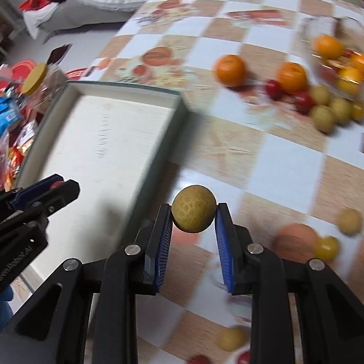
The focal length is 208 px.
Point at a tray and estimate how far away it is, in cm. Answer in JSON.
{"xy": [117, 137], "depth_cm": 23.8}
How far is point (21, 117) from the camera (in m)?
0.509
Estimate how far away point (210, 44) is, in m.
0.264
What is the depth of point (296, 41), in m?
0.233
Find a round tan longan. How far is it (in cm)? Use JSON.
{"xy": [193, 213], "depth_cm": 10.7}
